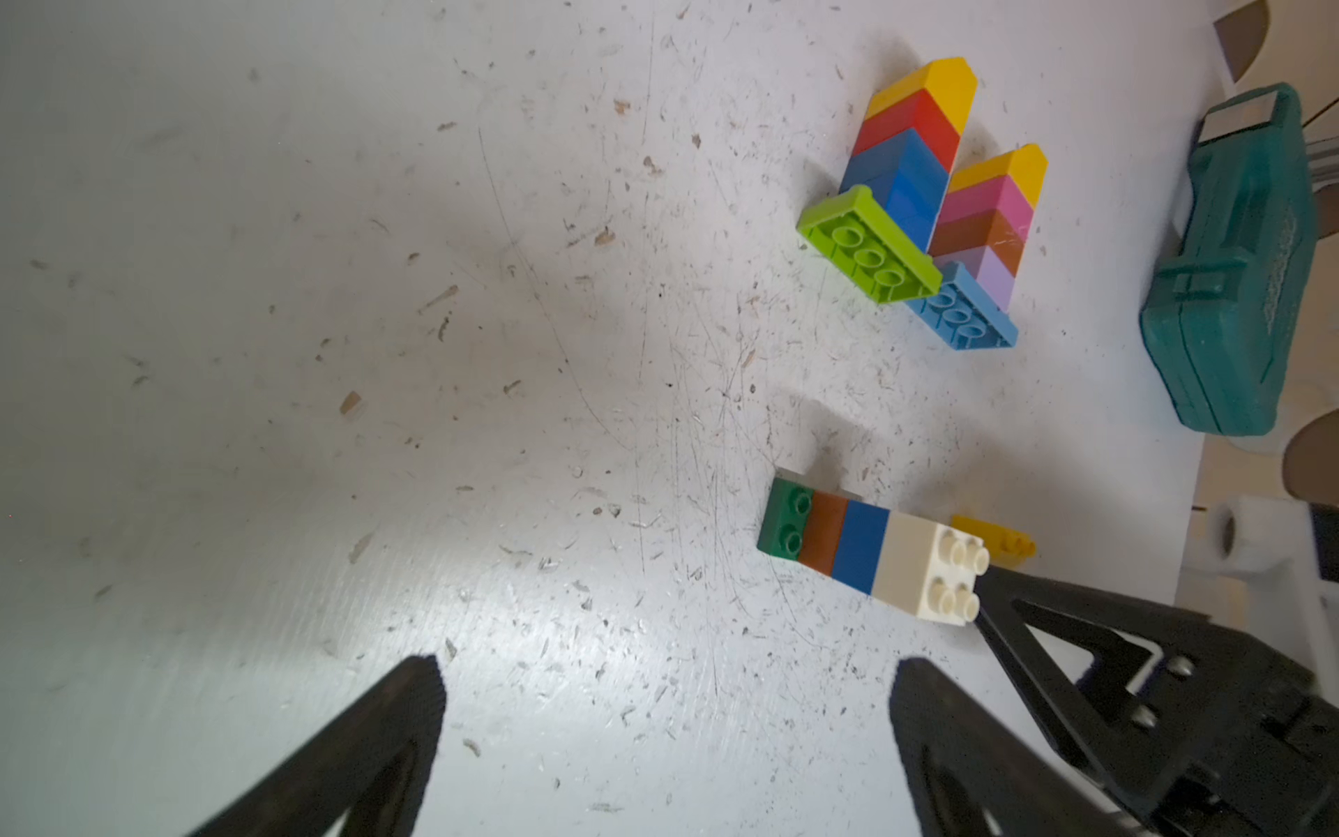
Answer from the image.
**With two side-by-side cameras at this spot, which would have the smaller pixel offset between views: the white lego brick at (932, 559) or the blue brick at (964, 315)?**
the blue brick

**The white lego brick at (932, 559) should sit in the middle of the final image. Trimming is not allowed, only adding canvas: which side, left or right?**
right

